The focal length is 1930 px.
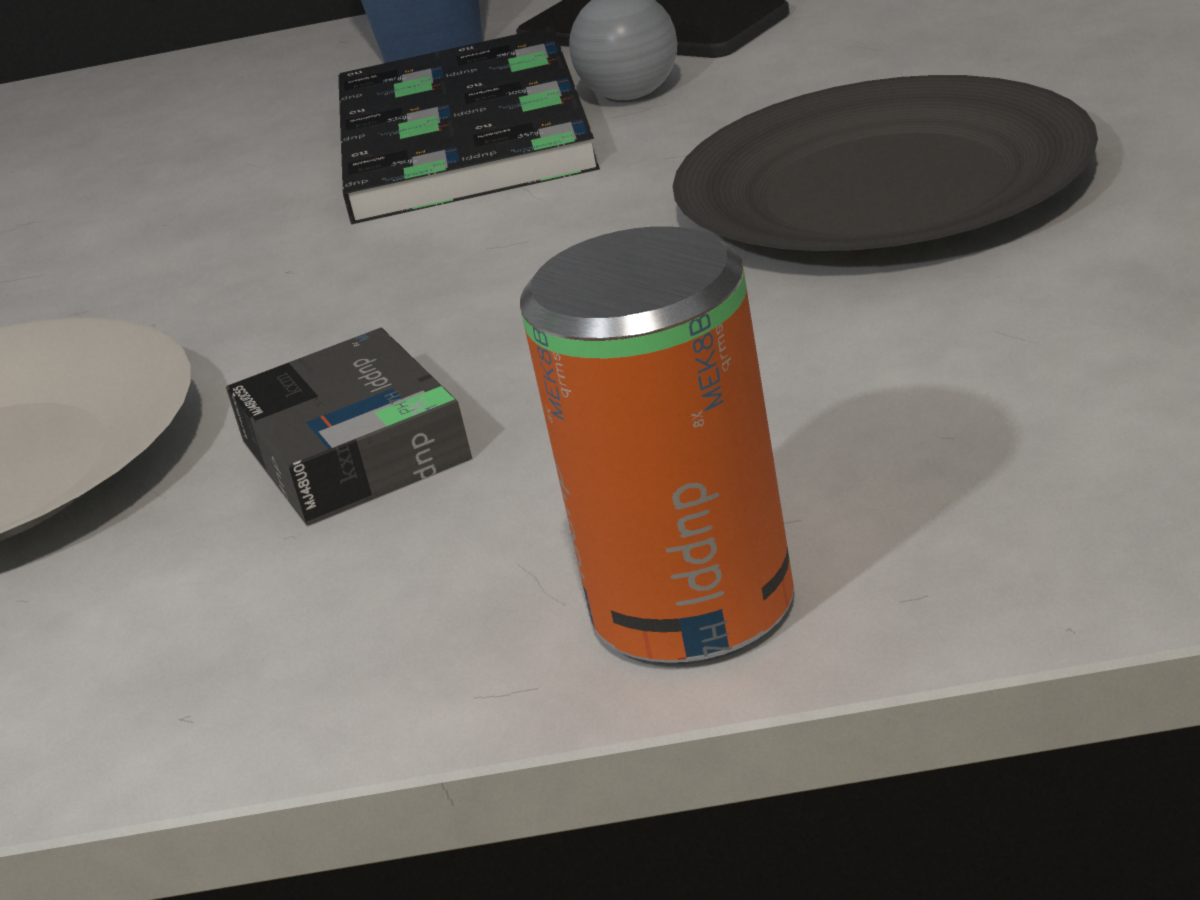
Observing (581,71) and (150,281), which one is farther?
(581,71)

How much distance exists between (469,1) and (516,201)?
0.231m

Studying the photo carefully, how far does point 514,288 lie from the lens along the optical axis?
2.790ft

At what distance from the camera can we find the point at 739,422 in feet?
1.837

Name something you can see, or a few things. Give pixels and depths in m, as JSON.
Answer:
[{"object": "book", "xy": [460, 125], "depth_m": 0.988}, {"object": "plate", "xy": [885, 162], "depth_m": 0.884}]

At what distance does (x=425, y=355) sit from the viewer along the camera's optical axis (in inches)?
31.88

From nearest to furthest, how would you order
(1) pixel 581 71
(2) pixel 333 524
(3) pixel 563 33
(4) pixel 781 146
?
(2) pixel 333 524
(4) pixel 781 146
(1) pixel 581 71
(3) pixel 563 33

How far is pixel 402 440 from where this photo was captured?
711 mm

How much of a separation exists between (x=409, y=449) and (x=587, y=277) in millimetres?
175

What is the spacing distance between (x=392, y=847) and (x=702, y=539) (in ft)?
0.437

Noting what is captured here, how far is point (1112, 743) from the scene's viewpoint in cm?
157.7

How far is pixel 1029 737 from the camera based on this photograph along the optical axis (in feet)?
1.876

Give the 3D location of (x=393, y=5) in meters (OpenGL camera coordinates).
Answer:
(-0.118, 0.254, -1.099)

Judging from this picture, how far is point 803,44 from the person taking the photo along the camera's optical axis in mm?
1049

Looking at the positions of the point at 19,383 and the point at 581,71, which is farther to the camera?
the point at 581,71

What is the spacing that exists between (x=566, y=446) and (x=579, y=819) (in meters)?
0.113

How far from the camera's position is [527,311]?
21.82 inches

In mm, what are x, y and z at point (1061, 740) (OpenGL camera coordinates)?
(137, -86, -573)
